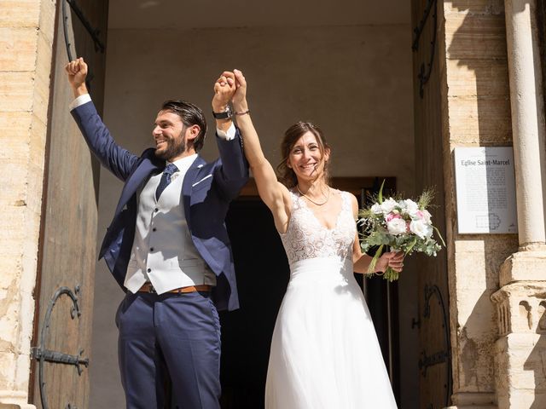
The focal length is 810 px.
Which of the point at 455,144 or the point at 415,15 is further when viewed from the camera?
the point at 415,15

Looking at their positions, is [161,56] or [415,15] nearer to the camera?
[415,15]

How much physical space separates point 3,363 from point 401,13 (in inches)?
199

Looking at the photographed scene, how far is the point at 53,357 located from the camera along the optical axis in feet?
15.3

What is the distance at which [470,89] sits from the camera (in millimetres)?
4793

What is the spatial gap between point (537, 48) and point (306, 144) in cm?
162

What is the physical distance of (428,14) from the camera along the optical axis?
5500 millimetres

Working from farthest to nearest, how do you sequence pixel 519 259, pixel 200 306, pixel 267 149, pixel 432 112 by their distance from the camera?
pixel 267 149
pixel 432 112
pixel 519 259
pixel 200 306

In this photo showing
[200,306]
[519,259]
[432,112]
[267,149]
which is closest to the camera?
[200,306]

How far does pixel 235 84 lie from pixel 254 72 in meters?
4.42

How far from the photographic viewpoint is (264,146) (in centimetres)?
759

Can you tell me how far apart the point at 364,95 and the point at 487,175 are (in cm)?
317

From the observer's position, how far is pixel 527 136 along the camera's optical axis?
15.0ft

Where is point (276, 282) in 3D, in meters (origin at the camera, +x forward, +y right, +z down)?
(11.79, 0.06, 1.14)

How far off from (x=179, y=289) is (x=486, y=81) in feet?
7.88

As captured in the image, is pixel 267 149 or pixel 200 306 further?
pixel 267 149

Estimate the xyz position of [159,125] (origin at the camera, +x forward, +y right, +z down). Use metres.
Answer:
(3.78, -0.53, -0.37)

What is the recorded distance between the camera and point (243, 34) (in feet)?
26.0

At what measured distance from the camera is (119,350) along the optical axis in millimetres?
3443

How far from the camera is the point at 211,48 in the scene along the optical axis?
7.89 meters

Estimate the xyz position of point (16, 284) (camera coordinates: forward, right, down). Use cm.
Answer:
(434, -138, 43)

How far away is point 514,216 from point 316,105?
3374 mm

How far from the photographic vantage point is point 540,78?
4645 millimetres
